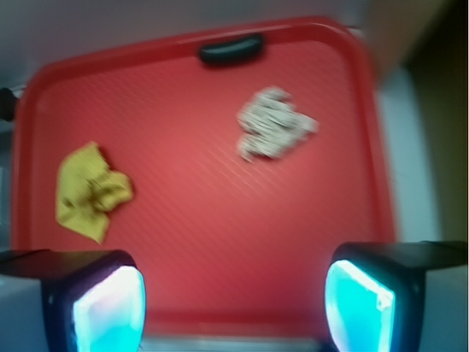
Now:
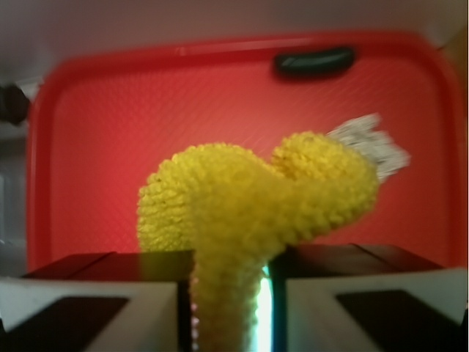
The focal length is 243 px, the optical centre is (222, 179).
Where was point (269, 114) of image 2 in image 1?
[198, 96]
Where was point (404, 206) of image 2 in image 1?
[316, 168]
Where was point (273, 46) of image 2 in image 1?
[198, 41]
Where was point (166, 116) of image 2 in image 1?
[119, 104]
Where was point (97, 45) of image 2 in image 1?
[67, 52]
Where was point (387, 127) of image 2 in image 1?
[296, 100]
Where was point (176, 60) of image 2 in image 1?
[125, 59]
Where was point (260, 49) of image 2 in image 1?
[188, 45]
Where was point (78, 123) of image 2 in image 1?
[53, 115]
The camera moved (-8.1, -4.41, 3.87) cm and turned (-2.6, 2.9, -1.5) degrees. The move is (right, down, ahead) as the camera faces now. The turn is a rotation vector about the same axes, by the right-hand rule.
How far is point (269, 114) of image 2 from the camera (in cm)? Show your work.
Match in image 1: (198, 96)
Lens distortion: small
Corrected for the turn = (198, 96) rotated by (2.6, -2.9, 1.5) degrees = (187, 82)
Parallax in x = 187 - 269 = -82 px
Pixels from centre = 187 - 222 = -35 px
Depth = (focal length * move right - pixels from centre * move ahead) / parallax = (243 * (-8.1) - (-35) * 3.87) / (-82) = (-1968.3 - (-135.45)) / (-82) = -1832.85 / (-82) = 22.4 cm
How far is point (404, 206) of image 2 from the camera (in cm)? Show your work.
Match in image 1: (316, 168)
Lens distortion: too large to triangulate
Depth by eye ~ 20.7 cm
